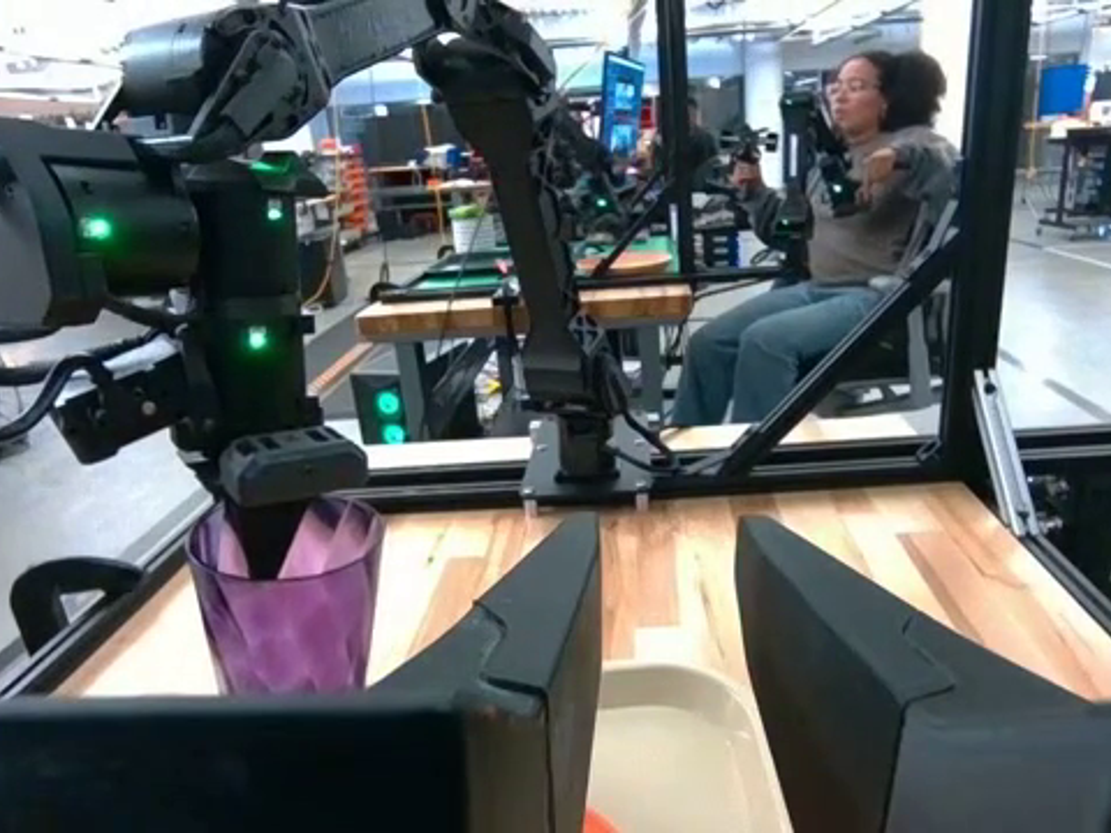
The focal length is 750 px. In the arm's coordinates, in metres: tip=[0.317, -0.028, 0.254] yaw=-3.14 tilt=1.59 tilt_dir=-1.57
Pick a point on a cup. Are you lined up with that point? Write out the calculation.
Cup: at (295, 625)
Where the gripper would land, going straight down: below the image
Offset right in the image ~ -0.176 m
Offset up in the image ~ 0.206 m
Image right, in the arm's axes = (cos(yaw), sin(yaw)) = (cos(-3.14), sin(-3.14)) = (-1.000, -0.002)
Image up, in the arm's axes = (-sin(yaw), cos(yaw)) = (0.002, -1.000)
Move = offset right * image right + offset up * image up = -0.176 * (-1.000, -0.002) + 0.206 * (0.002, -1.000) = (0.176, -0.206) m
Goal = tip + move = (0.317, -0.028) + (0.176, -0.206) = (0.493, -0.234) m
Distance to move = sqrt(0.176**2 + (-0.206)**2) = 0.271 m
Lined up (within 0.02 m)? 0.271 >= 0.02, so no
